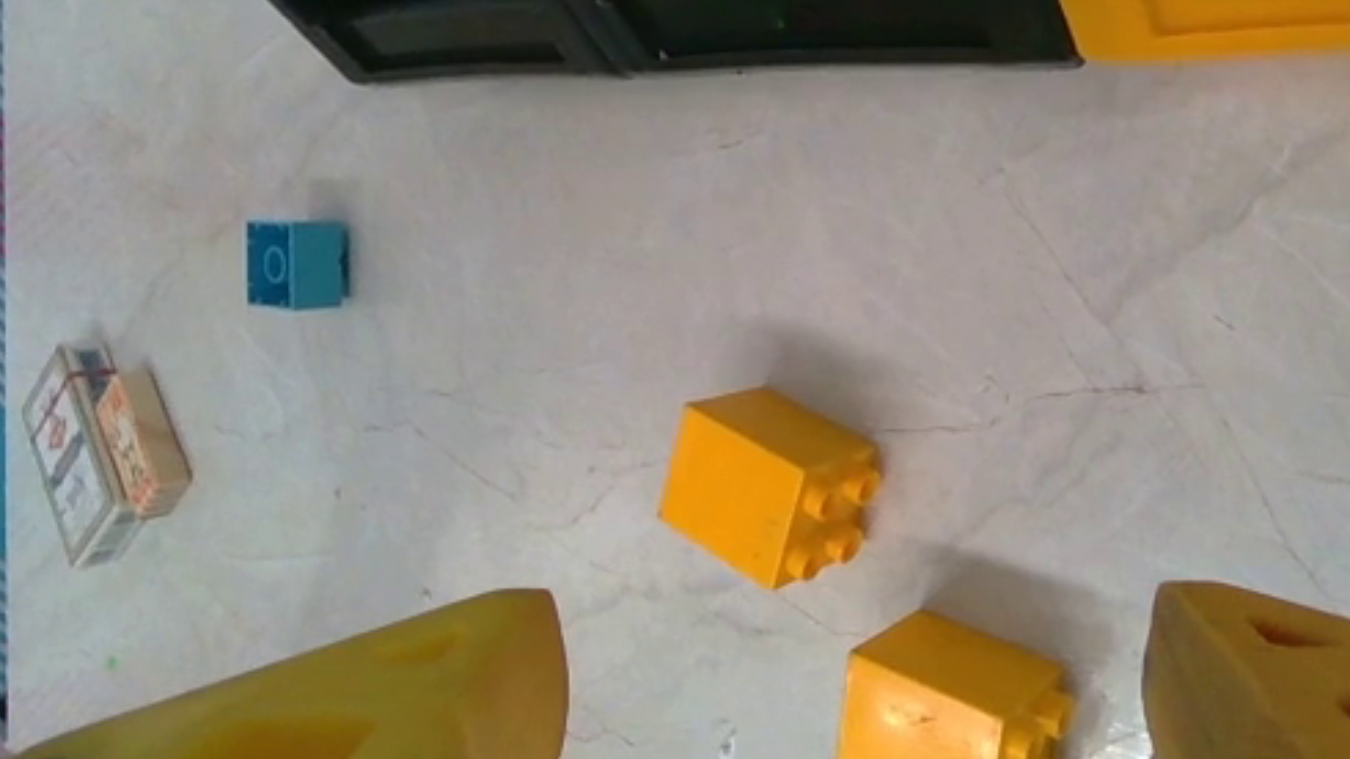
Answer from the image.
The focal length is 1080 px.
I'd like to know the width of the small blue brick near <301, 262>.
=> ~3.9 centimetres.
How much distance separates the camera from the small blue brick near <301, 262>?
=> ~38.0 centimetres.
